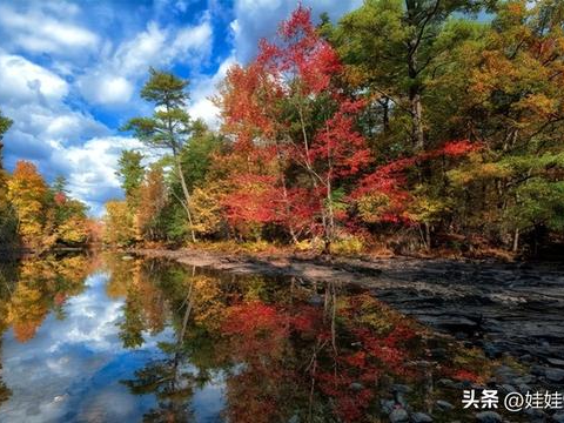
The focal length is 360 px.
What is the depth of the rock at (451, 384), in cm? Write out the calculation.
Edge pixels: (437, 381), (462, 385)
Physical size ≈ 32.3 cm
Apparent size = √((462 − 437)² + (385 − 381)²) = 25 px
Distance from the camera = focal length × physical size / apparent size = 360 × 32.3 / 25 = 465.1 cm
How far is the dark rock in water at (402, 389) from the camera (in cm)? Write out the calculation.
Edge pixels: (389, 388), (413, 388)
Physical size ≈ 29.5 cm
Apparent size = 413 − 389 = 24 px
Distance from the camera = focal length × physical size / apparent size = 360 × 29.5 / 24 = 442.5 cm
